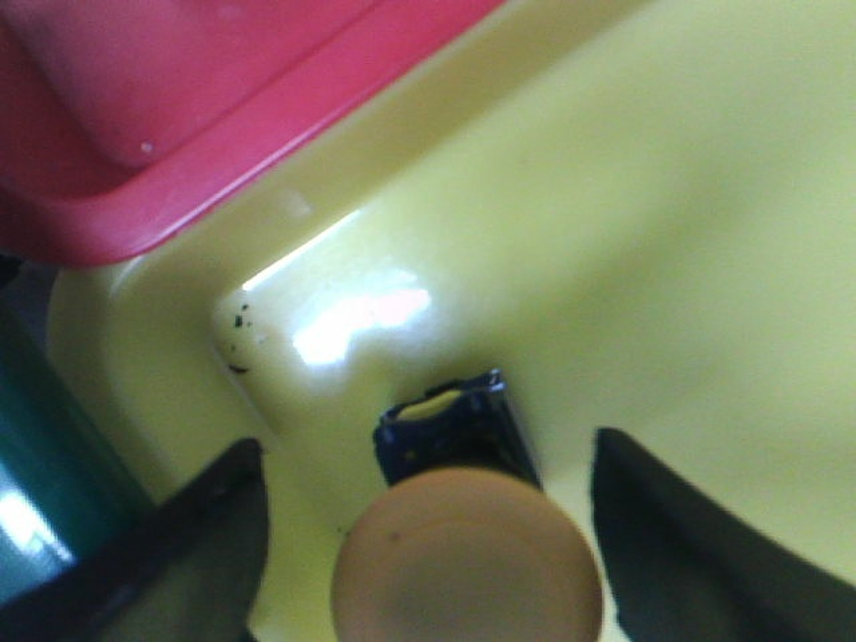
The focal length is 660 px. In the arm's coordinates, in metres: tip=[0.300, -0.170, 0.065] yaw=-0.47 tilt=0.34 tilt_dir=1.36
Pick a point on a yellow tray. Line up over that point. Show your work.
Yellow tray: pixel (595, 203)
Spot straight below the gripper: (440, 486)
Gap right in the picture ≈ 0.036 m
Gap up in the picture ≈ 0.054 m
Picture right, in the arm's axes = (cos(yaw), sin(yaw)) = (cos(-0.47), sin(-0.47)) = (0.892, -0.453)
Picture up, in the arm's axes = (-sin(yaw), cos(yaw)) = (0.453, 0.892)
Move = gap right × picture right + gap up × picture up = 0.036 × (0.892, -0.453) + 0.054 × (0.453, 0.892) = (0.057, 0.032) m
New position = tip + move = (0.300, -0.170) + (0.057, 0.032) = (0.357, -0.138) m
Distance to move = √(0.057² + 0.032²) = 0.065 m
Already lined up (within 0.02 m)? 0.065 ≥ 0.02, so no
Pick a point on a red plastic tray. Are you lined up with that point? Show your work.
Red plastic tray: pixel (147, 107)
Spot straight below the gripper: (440, 486)
Gap right in the picture ≈ -0.075 m
Gap up in the picture ≈ 0.082 m
Picture right, in the arm's axes = (cos(yaw), sin(yaw)) = (cos(-0.47), sin(-0.47)) = (0.892, -0.453)
Picture up, in the arm's axes = (-sin(yaw), cos(yaw)) = (0.453, 0.892)
Move = gap right × picture right + gap up × picture up = -0.075 × (0.892, -0.453) + 0.082 × (0.453, 0.892) = (-0.030, 0.107) m
New position = tip + move = (0.300, -0.170) + (-0.030, 0.107) = (0.270, -0.063) m
Distance to move = √((-0.030)² + 0.107²) = 0.111 m
Lined up (within 0.02 m)? 0.111 ≥ 0.02, so no
